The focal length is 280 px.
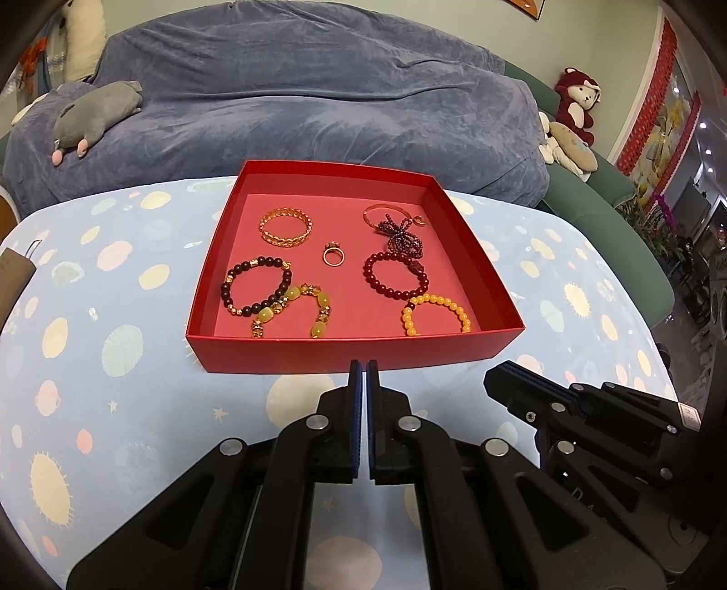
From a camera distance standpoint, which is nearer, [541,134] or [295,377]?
[295,377]

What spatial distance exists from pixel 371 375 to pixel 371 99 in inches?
45.95

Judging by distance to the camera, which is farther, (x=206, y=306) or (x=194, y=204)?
(x=194, y=204)

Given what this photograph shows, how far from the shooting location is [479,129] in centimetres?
91.5

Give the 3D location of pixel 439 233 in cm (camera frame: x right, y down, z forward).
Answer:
(9.2, -7.6, 32.7)

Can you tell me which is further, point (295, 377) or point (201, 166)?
point (201, 166)

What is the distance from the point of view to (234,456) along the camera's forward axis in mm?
61

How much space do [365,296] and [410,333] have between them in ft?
0.17

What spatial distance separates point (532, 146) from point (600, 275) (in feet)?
2.90

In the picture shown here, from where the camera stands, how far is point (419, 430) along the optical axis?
0.07 m

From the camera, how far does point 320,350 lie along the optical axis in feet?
0.54

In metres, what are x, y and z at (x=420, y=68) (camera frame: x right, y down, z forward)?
(0.257, -1.017, 0.934)

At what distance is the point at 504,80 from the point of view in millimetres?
955

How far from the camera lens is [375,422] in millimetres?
81

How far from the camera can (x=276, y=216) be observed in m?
0.30

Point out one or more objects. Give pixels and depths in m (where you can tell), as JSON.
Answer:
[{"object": "red tray", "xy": [355, 352], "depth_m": 0.173}, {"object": "yellow bead bracelet", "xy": [435, 313]}, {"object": "red bead bracelet", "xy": [396, 275]}, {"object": "small gold ring", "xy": [334, 257]}, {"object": "yellow stone bracelet", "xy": [296, 313]}, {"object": "gold chain bangle", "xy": [286, 226]}]

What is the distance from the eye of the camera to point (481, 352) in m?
0.21

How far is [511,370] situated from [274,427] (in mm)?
147
